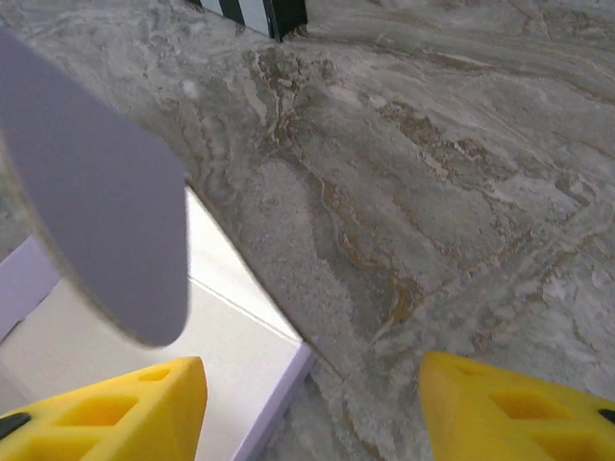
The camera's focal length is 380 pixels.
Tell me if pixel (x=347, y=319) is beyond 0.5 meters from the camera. Nope.
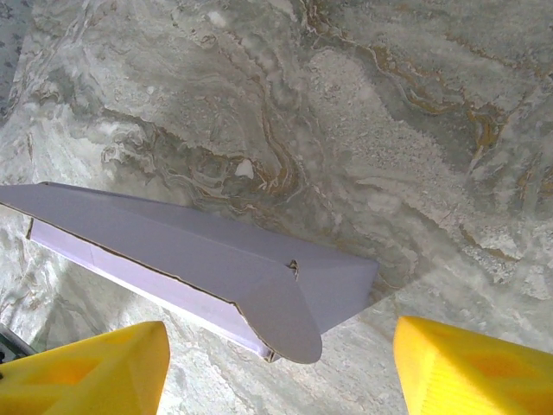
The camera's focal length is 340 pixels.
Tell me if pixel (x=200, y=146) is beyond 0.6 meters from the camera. Nope.
